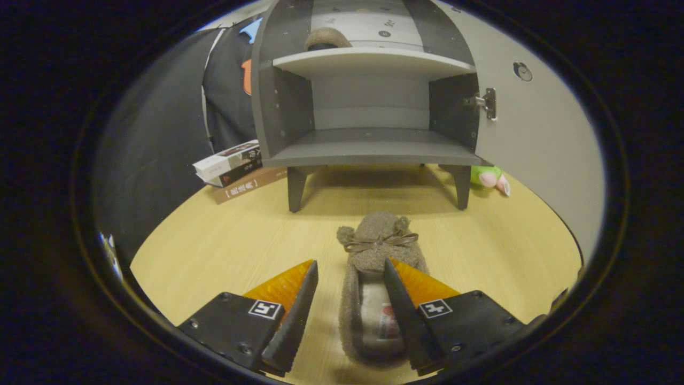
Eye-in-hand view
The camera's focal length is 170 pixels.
How far apart, point to point, are the cabinet leg at (463, 187) and the surface at (399, 126)?
Answer:
11.6 inches
I'd like to know the distance between the slipper at (368, 256) and the open shoe cabinet at (368, 144).
Answer:
8.6 inches
Does the slipper at (368, 256) lie beyond 9 inches of the camera?
Answer:
No
The surface at (379, 175) from the counter at (224, 246), distance?
Answer:
16.2 inches
